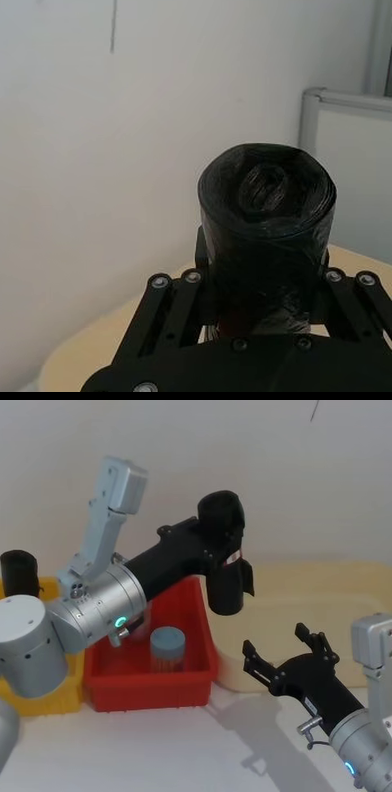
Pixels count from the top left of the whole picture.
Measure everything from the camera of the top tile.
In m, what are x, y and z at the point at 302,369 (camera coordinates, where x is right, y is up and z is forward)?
(0.026, -0.043, 0.107)

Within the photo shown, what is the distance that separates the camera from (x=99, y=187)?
0.50m

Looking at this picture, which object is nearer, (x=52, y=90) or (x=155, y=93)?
(x=52, y=90)

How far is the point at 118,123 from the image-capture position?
497 millimetres

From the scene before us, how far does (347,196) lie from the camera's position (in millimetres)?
787

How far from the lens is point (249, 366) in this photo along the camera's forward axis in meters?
0.11

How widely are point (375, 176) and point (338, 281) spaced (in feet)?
2.13

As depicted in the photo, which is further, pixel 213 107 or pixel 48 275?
pixel 213 107

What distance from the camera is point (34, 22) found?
393 mm

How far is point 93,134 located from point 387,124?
481mm

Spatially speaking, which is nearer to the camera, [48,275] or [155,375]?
[155,375]

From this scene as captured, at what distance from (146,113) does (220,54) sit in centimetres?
14.8

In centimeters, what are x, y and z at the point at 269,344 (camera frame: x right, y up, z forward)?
(2.0, -3.9, 11.6)

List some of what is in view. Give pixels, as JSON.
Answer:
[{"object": "garbage bag", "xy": [267, 219]}]

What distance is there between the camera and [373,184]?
74.8 centimetres

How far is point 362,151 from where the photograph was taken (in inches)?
29.35

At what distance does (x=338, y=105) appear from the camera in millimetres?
753

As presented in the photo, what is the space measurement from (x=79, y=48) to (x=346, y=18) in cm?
65.2
